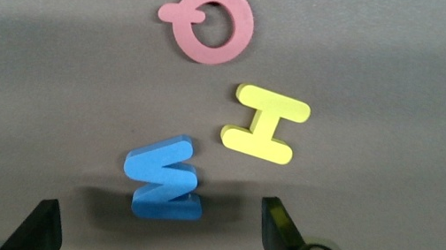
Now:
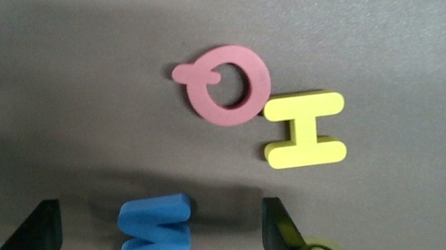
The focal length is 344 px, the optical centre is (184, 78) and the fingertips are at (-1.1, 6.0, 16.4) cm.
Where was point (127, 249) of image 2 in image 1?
[139, 194]
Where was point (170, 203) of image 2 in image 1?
[172, 144]
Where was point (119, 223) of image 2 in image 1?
[127, 173]
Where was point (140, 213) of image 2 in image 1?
[145, 158]
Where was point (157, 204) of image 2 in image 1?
[159, 147]
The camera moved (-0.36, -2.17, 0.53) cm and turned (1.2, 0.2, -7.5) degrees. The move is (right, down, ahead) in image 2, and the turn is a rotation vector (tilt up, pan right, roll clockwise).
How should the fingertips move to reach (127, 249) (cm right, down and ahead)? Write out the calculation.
In image 1: (139, 194)
Lens distortion: small
Corrected for the turn = (139, 194) rotated by (-1.2, -0.2, 7.5) degrees = (122, 195)
Shift in y = 195 − 249 = -54 px
Pixels from centre = 195 − 78 = 117 px
Depth = (focal length × move down − pixels from centre × move ahead) ÷ shift = (344 × (-2.17) − 117 × 0.53) ÷ (-54) = (-746.48 − 62.01) ÷ (-54) = -808.49 ÷ (-54) = 15.0 cm
Right of the camera = (x − centre x) × depth ÷ focal length = (127 − 184) × 15.0 ÷ 344 = -2.5 cm
Down from the camera = (y − centre y) × depth ÷ focal length = (249 − 78) × 15.0 ÷ 344 = 7.5 cm
Offset = (right, down, depth) − fingertips = (-2.5, 7.5, 15.0) − (-1.1, 6.0, 16.4) = (-1.4, 1.5, -1.4) cm
Would closing now pinch that exact spot? maybe
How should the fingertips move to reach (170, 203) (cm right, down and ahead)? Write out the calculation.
In image 1: (172, 144)
Lens distortion: small
Corrected for the turn = (172, 144) rotated by (-1.2, -0.2, 7.5) degrees = (162, 149)
Shift in y = 149 − 203 = -54 px
Pixels from centre = 149 − 78 = 71 px
Depth = (focal length × move down − pixels from centre × move ahead) ÷ shift = (344 × (-2.17) − 71 × 0.53) ÷ (-54) = (-746.48 − 37.63) ÷ (-54) = -784.11 ÷ (-54) = 14.5 cm
Right of the camera = (x − centre x) × depth ÷ focal length = (170 − 184) × 14.5 ÷ 344 = -0.6 cm
Down from the camera = (y − centre y) × depth ÷ focal length = (203 − 78) × 14.5 ÷ 344 = 5.3 cm
Offset = (right, down, depth) − fingertips = (-0.6, 5.3, 14.5) − (-1.1, 6.0, 16.4) = (0.5, -0.7, -1.9) cm
Would closing now pinch that exact spot? yes
